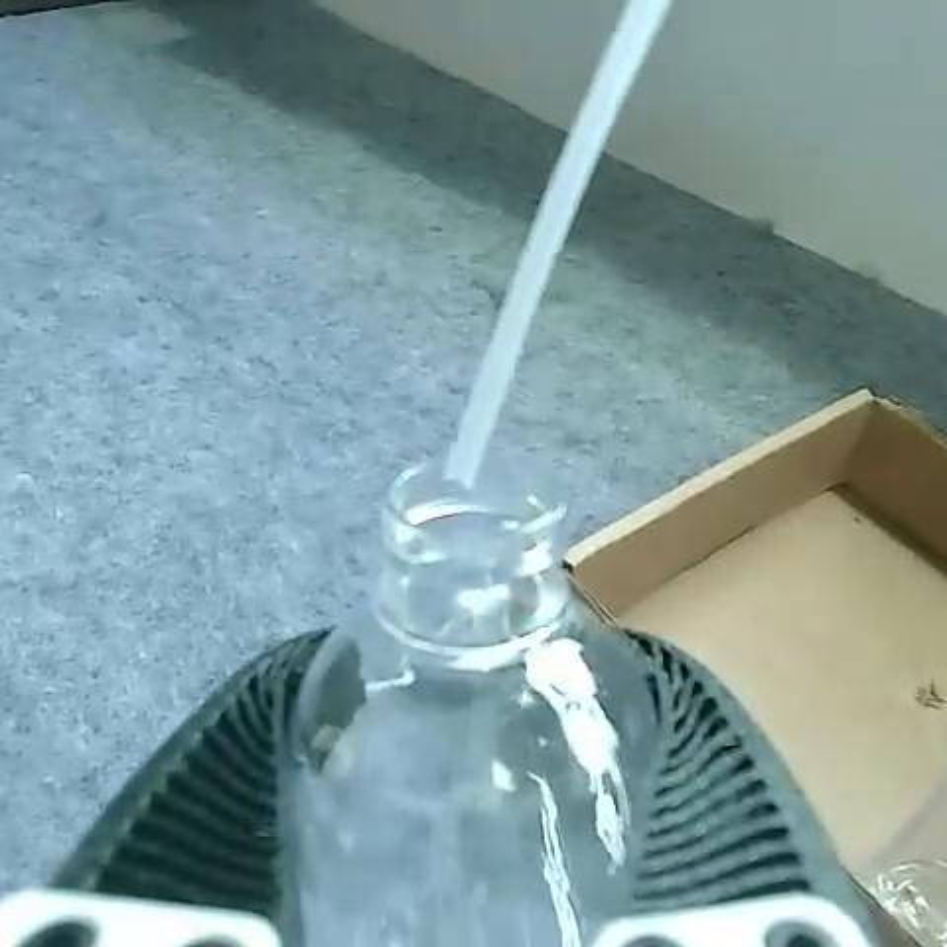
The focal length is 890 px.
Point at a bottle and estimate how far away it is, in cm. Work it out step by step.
Position in the image: (470, 725)
Opposite edges: (292, 704), (653, 709)
Span in the image = sqrt((653 - 292)**2 + (709 - 704)**2) = 361 px
Actual span ~ 4.2 cm
Depth = focal length * actual span / span in the image = 890 * 4.2 / 361 = 10.4 cm
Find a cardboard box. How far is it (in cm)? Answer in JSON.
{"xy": [869, 581], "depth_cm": 30.4}
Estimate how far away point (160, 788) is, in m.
0.085
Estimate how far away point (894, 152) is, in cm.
43.4
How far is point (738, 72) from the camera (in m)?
0.468
